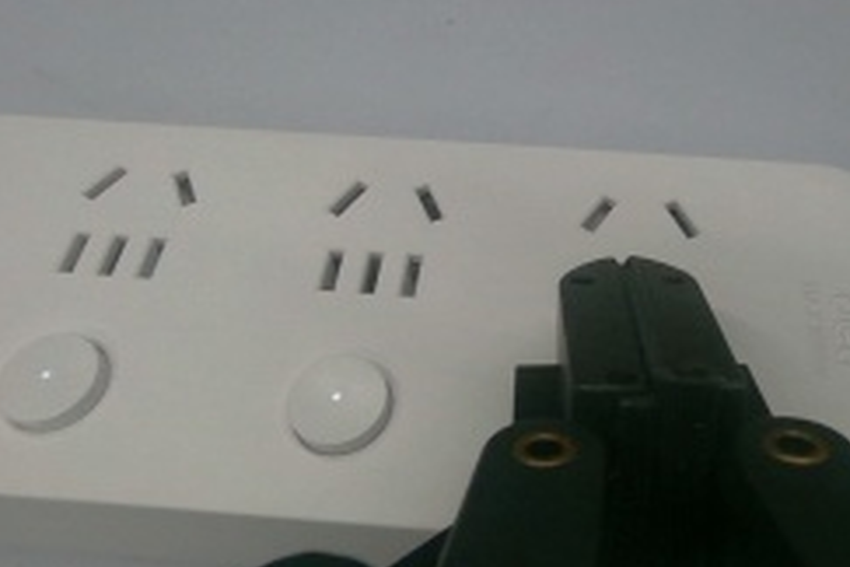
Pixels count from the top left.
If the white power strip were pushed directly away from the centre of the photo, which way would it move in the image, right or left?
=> left
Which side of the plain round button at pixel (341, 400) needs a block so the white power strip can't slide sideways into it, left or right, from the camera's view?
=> left
